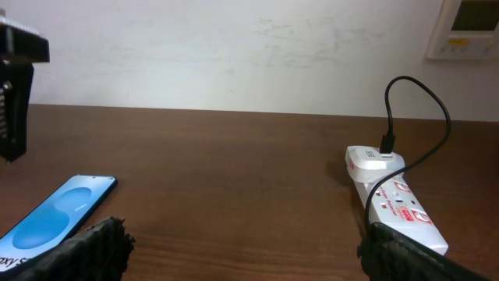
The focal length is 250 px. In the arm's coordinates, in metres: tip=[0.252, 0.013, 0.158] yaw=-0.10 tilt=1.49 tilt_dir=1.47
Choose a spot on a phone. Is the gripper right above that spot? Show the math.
Phone: at (54, 222)
Spot straight below the gripper: below the image
Offset right in the image ≈ -0.236 m
Offset up in the image ≈ 0.151 m
Image right, in the arm's axes = (cos(yaw), sin(yaw)) = (cos(-0.10), sin(-0.10)) = (0.995, -0.100)
Image up, in the arm's axes = (-sin(yaw), cos(yaw)) = (0.100, 0.995)
Move = offset right × image right + offset up × image up = -0.236 × (0.995, -0.100) + 0.151 × (0.100, 0.995) = (-0.220, 0.174) m
New position = tip + move = (0.252, 0.013) + (-0.220, 0.174) = (0.032, 0.187) m
Length of the move = √((-0.220)² + 0.174²) = 0.280 m
Lined up (within 0.02 m)? 0.280 ≥ 0.02, so no
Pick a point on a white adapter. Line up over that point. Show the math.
White adapter: at (398, 210)
Spot straight below the gripper: below the image
Offset right in the image ≈ 0.179 m
Offset up in the image ≈ 0.159 m
Image right, in the arm's axes = (cos(yaw), sin(yaw)) = (cos(-0.10), sin(-0.10)) = (0.995, -0.100)
Image up, in the arm's axes = (-sin(yaw), cos(yaw)) = (0.100, 0.995)
Move = offset right × image right + offset up × image up = 0.179 × (0.995, -0.100) + 0.159 × (0.100, 0.995) = (0.194, 0.140) m
New position = tip + move = (0.252, 0.013) + (0.194, 0.140) = (0.446, 0.153) m
Length of the move = √(0.194² + 0.140²) = 0.239 m
Lined up to begin with (within 0.02 m)? 0.239 ≥ 0.02, so no
